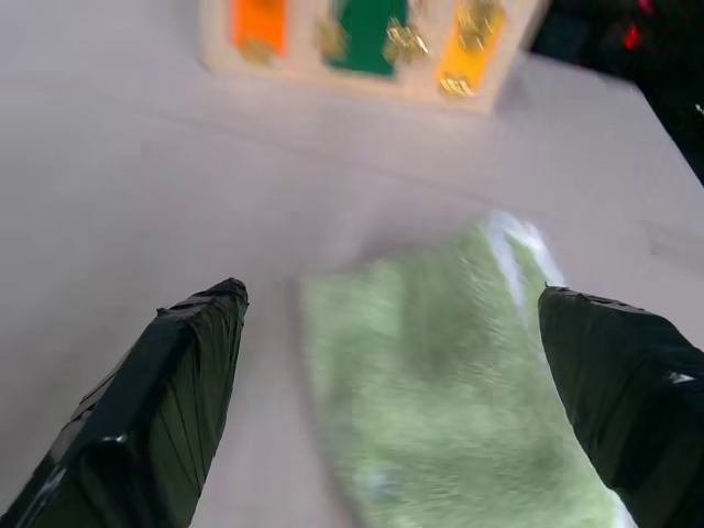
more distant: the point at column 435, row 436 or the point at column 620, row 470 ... the point at column 435, row 436
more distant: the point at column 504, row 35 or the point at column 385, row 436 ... the point at column 504, row 35
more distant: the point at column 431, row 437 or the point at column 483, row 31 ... the point at column 483, row 31
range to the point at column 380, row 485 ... 16.6 cm
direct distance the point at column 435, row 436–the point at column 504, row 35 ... 34.4 cm
